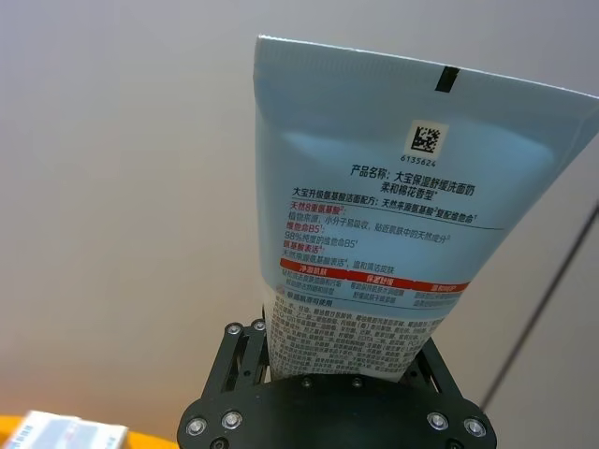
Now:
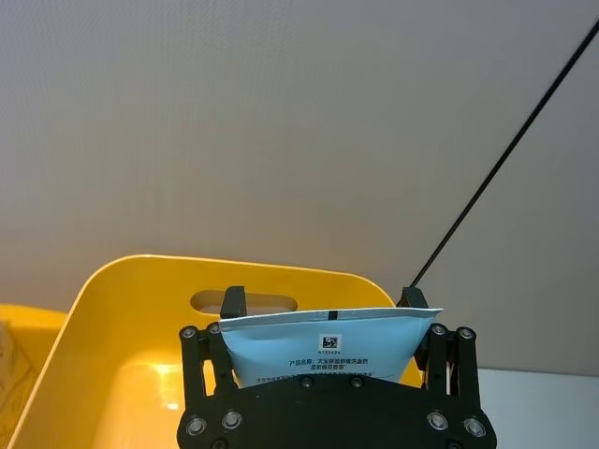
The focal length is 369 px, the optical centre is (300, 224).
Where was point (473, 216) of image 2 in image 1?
[513, 371]
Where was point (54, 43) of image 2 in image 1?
[213, 253]
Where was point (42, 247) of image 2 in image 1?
[162, 383]
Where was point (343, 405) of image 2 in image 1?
on the gripper
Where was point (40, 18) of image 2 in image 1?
[209, 241]
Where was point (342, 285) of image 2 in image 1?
hidden
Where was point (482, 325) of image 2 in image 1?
out of view
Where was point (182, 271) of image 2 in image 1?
hidden
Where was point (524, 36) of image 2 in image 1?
[526, 247]
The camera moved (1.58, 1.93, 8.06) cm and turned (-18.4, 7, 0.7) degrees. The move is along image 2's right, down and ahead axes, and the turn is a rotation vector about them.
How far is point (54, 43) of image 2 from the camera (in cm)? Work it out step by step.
Same point in image 1: (213, 253)
Lens distortion: small
With the camera's turn undone = (213, 253) rotated by (18.4, -7, -0.7) degrees = (160, 133)
Parallax in x = 160 - 54 = 106 px
Pixels from centre = 160 - 300 = -140 px
Depth = (focal length * move right - pixels from centre * move ahead) / parallax = (369 * 1.58 - (-140) * 8.06) / 106 = (583.02 - (-1128.4)) / 106 = 1711.42 / 106 = 16.1 cm
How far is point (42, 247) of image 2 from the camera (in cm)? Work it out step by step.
Same point in image 1: (162, 383)
Lens distortion: small
With the camera's turn undone = (162, 383) rotated by (18.4, -7, -0.7) degrees = (123, 262)
Parallax in x = 123 - 42 = 81 px
Pixels from centre = 123 - 300 = -177 px
Depth = (focal length * move right - pixels from centre * move ahead) / parallax = (369 * 1.58 - (-177) * 8.06) / 81 = (583.02 - (-1426.62)) / 81 = 2009.64 / 81 = 24.8 cm
